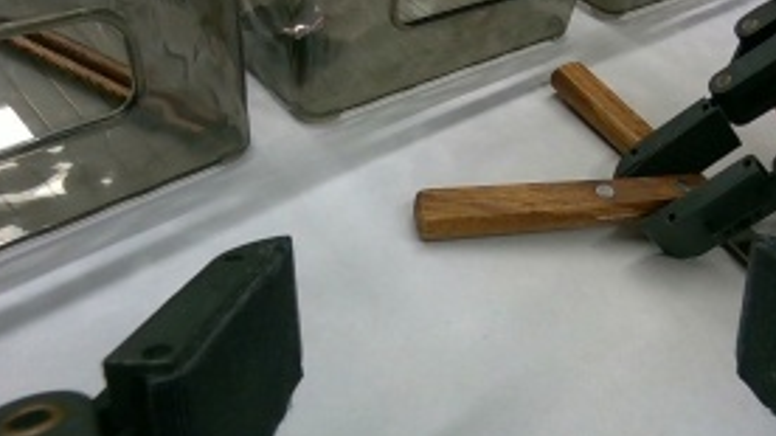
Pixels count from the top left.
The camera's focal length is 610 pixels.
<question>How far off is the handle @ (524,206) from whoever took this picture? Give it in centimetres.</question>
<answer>Approx. 19.4 centimetres.</answer>
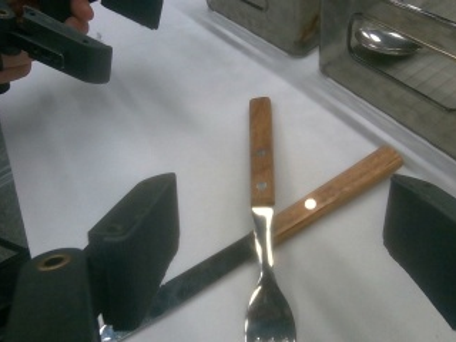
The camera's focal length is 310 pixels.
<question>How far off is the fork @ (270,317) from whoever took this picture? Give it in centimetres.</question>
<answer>Approx. 15.0 centimetres.</answer>
